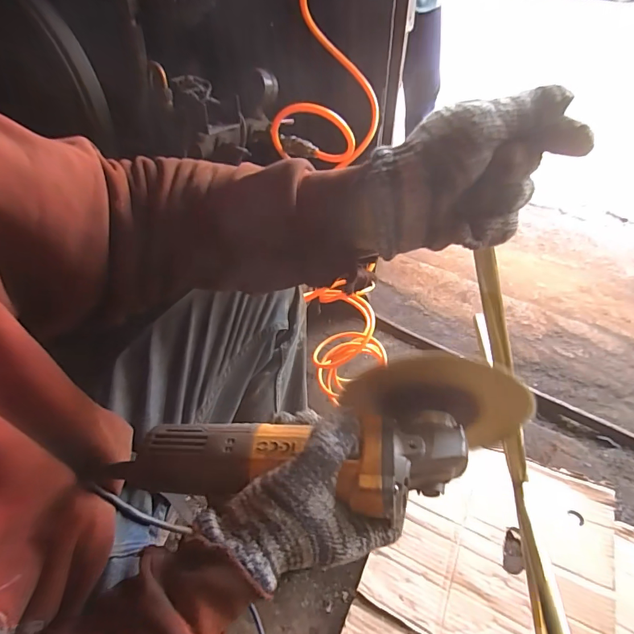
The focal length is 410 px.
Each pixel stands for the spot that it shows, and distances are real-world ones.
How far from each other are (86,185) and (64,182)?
0.057 ft

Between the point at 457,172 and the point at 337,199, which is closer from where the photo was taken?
the point at 457,172

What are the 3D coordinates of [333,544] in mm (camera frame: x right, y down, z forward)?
(12, 160, 287)

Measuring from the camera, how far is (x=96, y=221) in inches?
11.62

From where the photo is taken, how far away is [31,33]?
2.681 ft

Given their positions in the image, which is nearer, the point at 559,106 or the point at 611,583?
the point at 559,106

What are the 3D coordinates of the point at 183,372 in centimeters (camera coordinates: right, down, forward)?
(-16.1, 6.7, 49.3)

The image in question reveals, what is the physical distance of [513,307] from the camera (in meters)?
1.11

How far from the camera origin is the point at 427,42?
59.52 inches

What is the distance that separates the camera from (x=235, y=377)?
1.623ft

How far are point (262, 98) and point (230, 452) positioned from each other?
52.9cm

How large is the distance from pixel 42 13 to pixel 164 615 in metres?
0.59

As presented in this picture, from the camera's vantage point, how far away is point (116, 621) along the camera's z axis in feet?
0.85

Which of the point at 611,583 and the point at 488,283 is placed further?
the point at 611,583

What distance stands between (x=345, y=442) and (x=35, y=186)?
261 millimetres

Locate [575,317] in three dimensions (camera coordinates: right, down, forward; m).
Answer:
(0.688, 0.002, 1.090)

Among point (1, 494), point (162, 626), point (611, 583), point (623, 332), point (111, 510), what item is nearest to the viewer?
point (162, 626)

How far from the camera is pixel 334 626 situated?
0.59 meters

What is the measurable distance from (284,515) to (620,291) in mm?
1451

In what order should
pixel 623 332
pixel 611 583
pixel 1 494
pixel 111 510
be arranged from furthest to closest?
1. pixel 623 332
2. pixel 611 583
3. pixel 111 510
4. pixel 1 494

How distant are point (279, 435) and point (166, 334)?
0.25 meters

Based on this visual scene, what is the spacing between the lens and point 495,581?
596 mm

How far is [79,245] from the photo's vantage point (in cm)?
28.9
